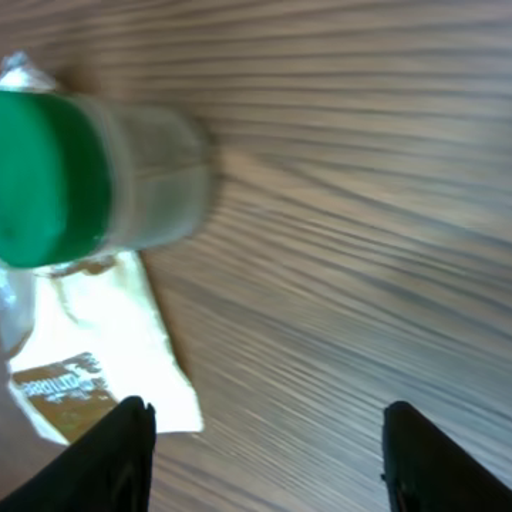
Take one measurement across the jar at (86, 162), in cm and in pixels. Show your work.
Real size ≈ 6.0 cm
Opposite edges: (86, 97), (86, 256)
Size in pixels = 256 - 97 = 159 px
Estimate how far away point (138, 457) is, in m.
0.086
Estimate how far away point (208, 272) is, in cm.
23.6
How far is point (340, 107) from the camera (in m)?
0.186
